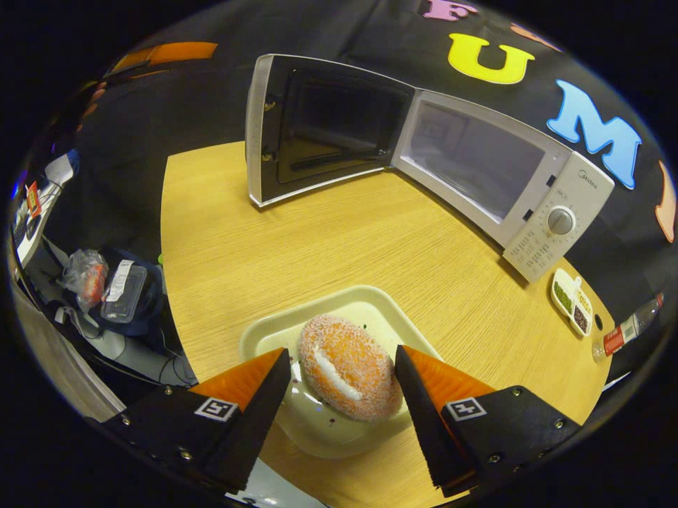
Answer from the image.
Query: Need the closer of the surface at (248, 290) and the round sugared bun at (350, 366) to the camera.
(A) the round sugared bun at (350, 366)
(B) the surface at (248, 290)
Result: (A) the round sugared bun at (350, 366)
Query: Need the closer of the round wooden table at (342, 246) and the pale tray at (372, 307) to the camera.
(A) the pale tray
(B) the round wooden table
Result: (A) the pale tray
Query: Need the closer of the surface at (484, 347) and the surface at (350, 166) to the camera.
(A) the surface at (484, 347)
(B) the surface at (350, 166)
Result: (A) the surface at (484, 347)
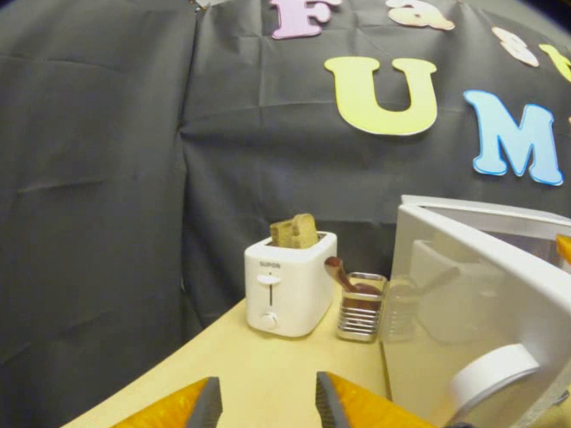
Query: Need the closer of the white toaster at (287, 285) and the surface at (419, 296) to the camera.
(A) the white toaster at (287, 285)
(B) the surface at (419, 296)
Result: (B) the surface at (419, 296)
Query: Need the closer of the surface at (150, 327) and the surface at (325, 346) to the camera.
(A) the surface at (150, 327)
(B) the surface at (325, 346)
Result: (B) the surface at (325, 346)
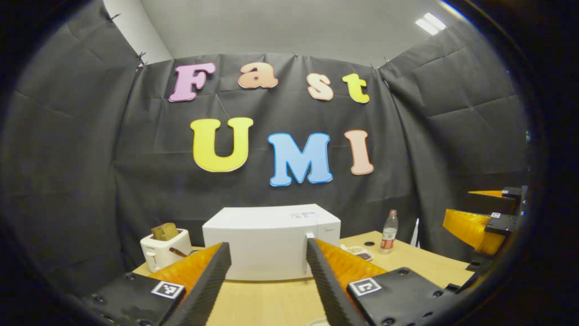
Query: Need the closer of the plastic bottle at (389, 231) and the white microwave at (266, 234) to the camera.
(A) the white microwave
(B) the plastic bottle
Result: (A) the white microwave
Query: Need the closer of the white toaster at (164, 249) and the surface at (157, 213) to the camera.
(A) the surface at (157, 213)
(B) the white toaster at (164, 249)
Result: (B) the white toaster at (164, 249)
